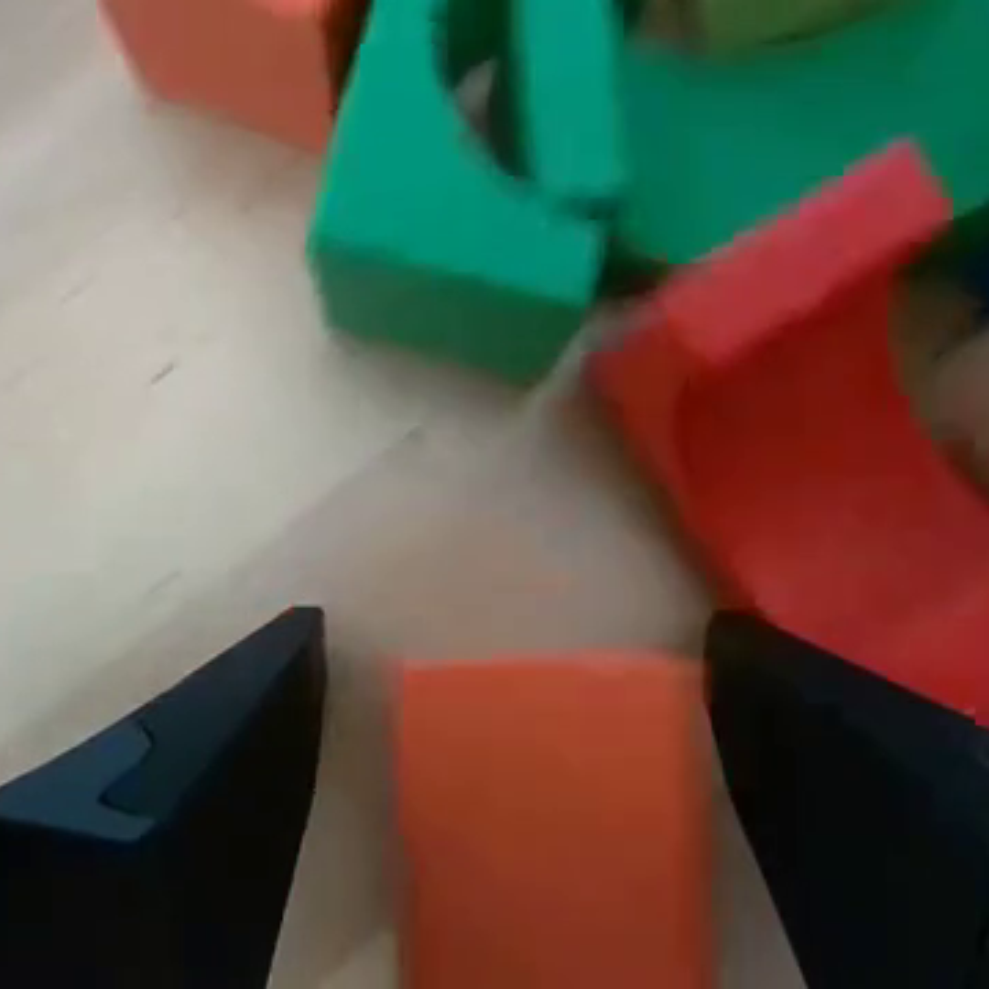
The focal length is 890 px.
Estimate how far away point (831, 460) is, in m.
0.10
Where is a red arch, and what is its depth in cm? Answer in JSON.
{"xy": [872, 468], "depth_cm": 9.9}
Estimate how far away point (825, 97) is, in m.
0.11
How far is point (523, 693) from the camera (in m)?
0.09
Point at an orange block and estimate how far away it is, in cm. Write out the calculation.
Location: (561, 814)
Endpoints: (396, 824), (711, 818)
Apparent size = sqrt((711 - 396)**2 + (824 - 818)**2) = 315 px
Real size ~ 3.0 cm
Distance = focal length * real size / apparent size = 890 * 3.0 / 315 = 8.5 cm
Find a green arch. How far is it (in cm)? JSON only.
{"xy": [457, 204], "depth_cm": 8.9}
